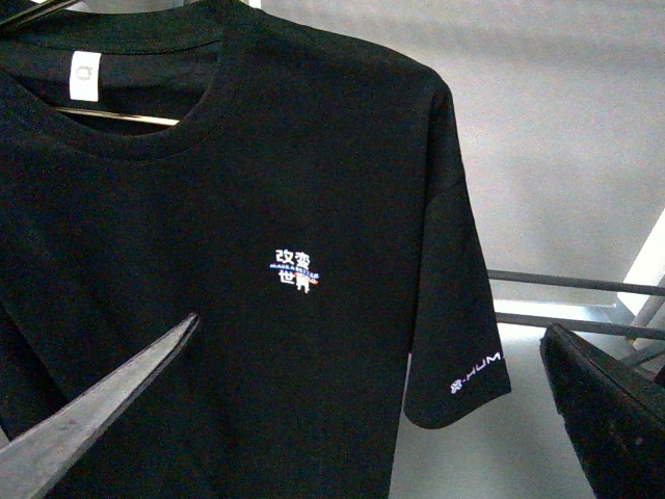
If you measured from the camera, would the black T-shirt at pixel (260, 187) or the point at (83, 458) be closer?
the point at (83, 458)

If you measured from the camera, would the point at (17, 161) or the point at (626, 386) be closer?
the point at (626, 386)

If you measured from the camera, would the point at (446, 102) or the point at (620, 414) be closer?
the point at (620, 414)

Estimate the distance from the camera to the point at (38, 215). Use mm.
293 mm

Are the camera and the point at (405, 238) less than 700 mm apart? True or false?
true

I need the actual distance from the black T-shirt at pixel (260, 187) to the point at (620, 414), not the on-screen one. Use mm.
253 mm

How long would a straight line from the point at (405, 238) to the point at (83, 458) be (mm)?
291 mm

